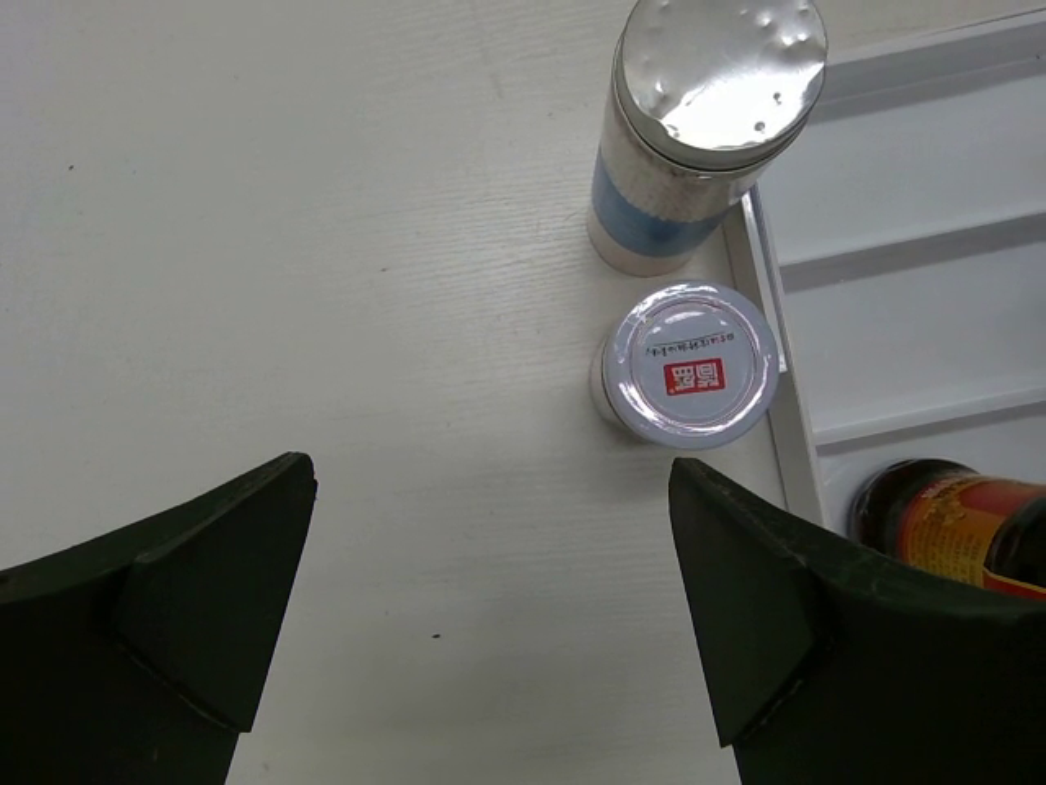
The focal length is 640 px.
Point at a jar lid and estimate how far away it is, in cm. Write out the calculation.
Location: (692, 355)
Opposite edges: (603, 365), (777, 365)
Span in the image = 777 - 603 = 174 px
True span ~ 6.1 cm
Distance from the camera = focal length * true span / span in the image = 640 * 6.1 / 174 = 22.4 cm
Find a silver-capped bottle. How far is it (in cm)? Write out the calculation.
Location: (716, 80)
Opposite edges: (605, 117), (784, 148)
Span in the image = sqrt((784 - 605)**2 + (148 - 117)**2) = 182 px
True span ~ 5.3 cm
Distance from the camera = focal length * true span / span in the image = 640 * 5.3 / 182 = 18.6 cm
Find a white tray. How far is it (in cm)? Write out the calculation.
Location: (906, 203)
Opposite edges: (886, 49), (886, 463)
Span in the image = 463 - 49 = 414 px
True span ~ 18.6 cm
Distance from the camera = focal length * true span / span in the image = 640 * 18.6 / 414 = 28.8 cm
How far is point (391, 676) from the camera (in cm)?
32.5
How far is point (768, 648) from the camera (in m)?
0.09
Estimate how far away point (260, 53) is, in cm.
34.0
